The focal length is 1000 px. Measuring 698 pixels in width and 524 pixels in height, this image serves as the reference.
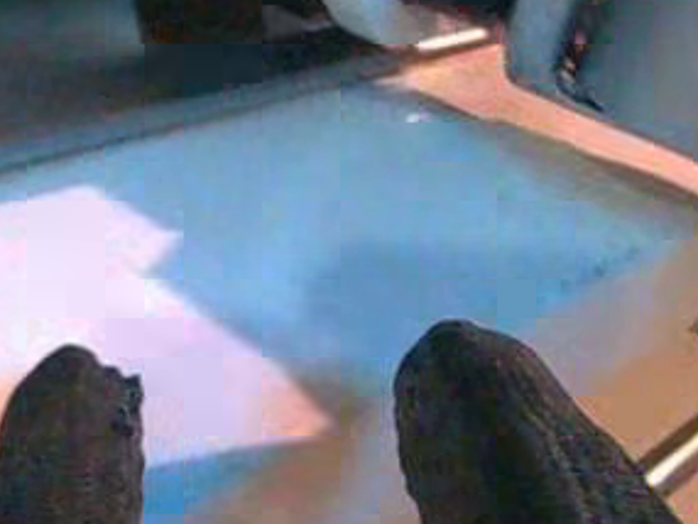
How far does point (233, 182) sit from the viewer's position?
158 mm

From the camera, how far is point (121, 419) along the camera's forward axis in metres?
0.084

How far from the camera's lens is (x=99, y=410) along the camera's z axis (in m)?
0.083

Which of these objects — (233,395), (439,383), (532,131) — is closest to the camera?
(439,383)

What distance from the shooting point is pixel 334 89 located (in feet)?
0.624

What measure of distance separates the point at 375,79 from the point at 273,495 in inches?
4.07

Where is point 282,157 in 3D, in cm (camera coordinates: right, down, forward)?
(-1.1, -1.7, 16.7)

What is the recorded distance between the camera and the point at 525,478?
0.248 ft

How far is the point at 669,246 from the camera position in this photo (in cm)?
18.5

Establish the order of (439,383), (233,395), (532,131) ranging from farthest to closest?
(532,131) > (233,395) > (439,383)

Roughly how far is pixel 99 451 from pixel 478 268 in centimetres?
9.4

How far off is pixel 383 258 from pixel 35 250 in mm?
54

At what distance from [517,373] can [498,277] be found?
7.4 cm

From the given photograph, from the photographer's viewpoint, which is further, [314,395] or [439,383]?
[314,395]

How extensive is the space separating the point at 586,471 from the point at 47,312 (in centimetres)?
7.3

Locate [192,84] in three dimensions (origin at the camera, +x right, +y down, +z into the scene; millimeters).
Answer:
(-27, -30, 167)

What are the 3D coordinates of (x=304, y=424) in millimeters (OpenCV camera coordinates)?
(-6, 20, 121)

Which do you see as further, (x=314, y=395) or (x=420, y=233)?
(x=420, y=233)

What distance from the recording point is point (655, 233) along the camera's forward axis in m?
0.183

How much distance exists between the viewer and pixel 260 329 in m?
0.133

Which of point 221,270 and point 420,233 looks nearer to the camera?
point 221,270

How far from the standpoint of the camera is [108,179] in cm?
14.7

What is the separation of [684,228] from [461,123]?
0.044 metres
